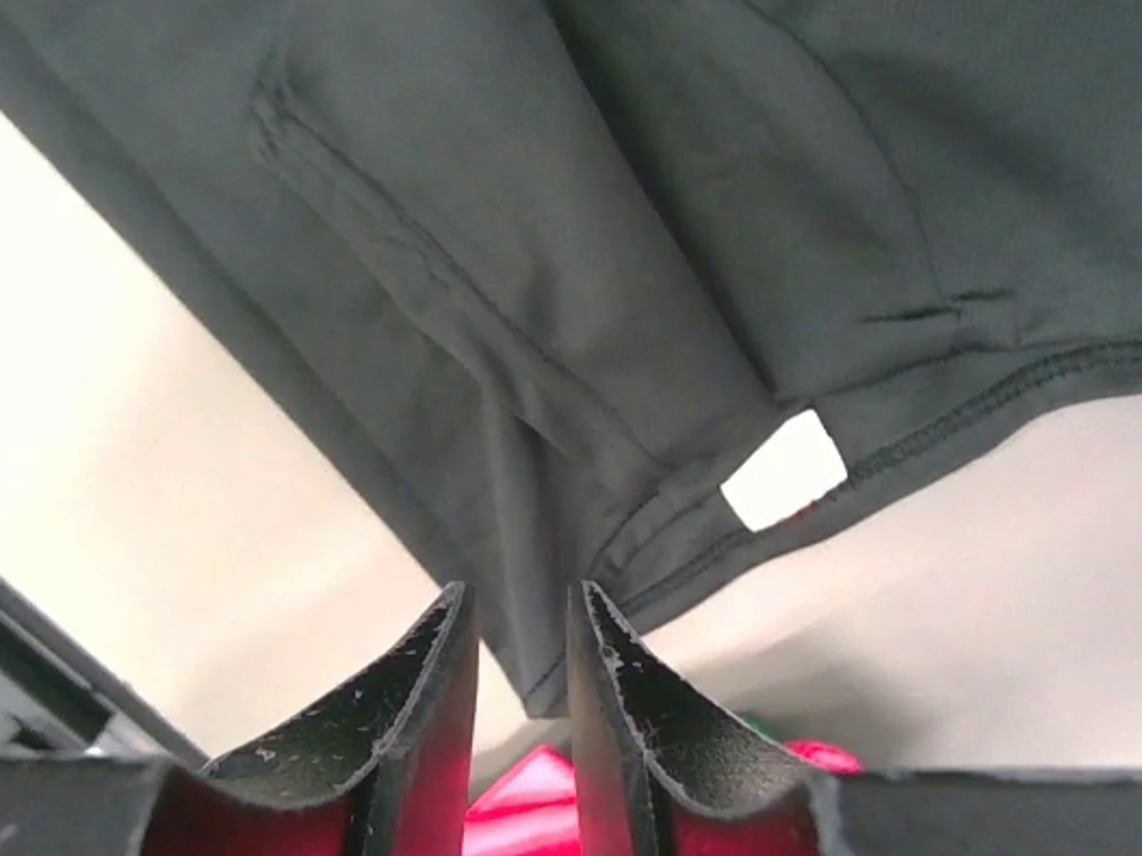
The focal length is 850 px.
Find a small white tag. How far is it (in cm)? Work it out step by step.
Position in the image: (794, 469)
Opposite edges: (731, 507), (831, 440)
Size in the image = √((831 - 731)² + (507 - 440)²) = 120 px
Physical size ≈ 3.3 cm
Distance from the camera = focal length × physical size / size in the image = 850 × 3.3 / 120 = 23.4 cm
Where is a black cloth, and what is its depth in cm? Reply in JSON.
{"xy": [538, 230], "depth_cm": 20.7}
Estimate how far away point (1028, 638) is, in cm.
24.4
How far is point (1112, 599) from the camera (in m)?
0.233
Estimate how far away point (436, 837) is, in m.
0.096
